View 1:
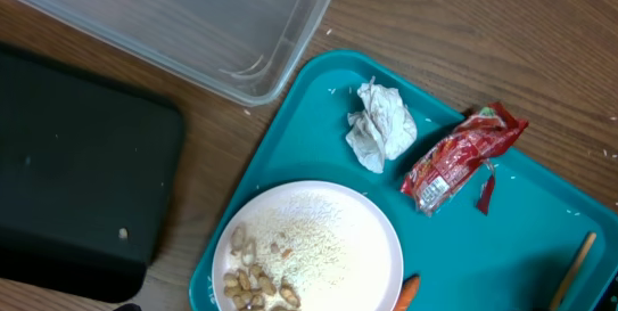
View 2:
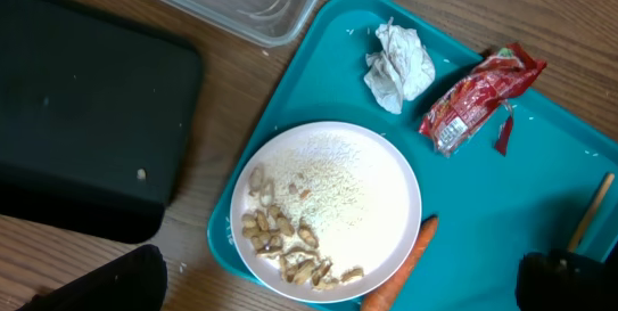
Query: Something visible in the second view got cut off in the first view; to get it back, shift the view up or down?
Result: down
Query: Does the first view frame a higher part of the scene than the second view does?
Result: yes
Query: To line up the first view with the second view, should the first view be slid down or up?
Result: up
